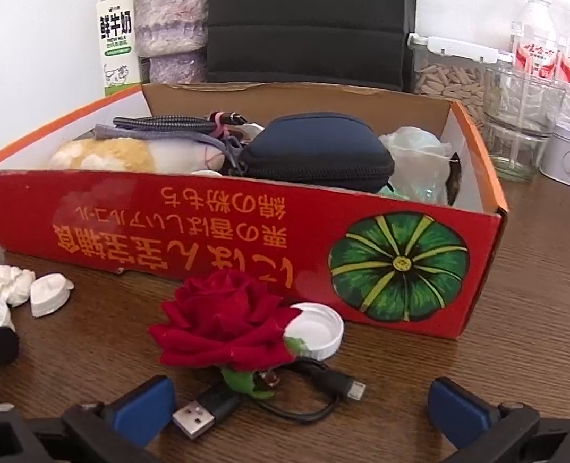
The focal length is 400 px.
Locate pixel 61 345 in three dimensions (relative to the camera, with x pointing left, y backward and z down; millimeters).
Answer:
(116, -174, 55)

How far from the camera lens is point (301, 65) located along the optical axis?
0.45 metres

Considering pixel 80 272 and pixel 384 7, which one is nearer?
pixel 80 272

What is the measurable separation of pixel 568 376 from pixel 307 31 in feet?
1.41

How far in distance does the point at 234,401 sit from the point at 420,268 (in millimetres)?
93

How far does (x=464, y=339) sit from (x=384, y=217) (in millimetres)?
79

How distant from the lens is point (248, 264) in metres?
0.18

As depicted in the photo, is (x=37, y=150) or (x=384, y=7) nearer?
(x=37, y=150)

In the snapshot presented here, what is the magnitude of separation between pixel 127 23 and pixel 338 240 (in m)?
0.56

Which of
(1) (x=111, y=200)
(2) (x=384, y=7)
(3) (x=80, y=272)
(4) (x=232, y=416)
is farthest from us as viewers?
(2) (x=384, y=7)

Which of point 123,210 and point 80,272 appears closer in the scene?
point 123,210

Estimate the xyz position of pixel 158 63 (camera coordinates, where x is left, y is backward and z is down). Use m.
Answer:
(0.184, -0.522, -0.249)

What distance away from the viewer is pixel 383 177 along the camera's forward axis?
0.16m

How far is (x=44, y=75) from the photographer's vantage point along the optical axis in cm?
76.4

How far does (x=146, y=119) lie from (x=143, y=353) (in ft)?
0.57

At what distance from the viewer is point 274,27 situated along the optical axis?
0.44 m

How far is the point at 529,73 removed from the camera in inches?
15.03

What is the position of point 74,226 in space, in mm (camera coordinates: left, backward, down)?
(122, -206, -6)

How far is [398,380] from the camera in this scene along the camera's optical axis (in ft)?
0.51

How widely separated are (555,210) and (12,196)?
430 mm

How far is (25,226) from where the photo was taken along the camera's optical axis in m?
0.22

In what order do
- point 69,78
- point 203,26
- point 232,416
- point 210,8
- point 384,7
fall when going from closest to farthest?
point 232,416, point 384,7, point 210,8, point 203,26, point 69,78

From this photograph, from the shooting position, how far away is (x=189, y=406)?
139mm
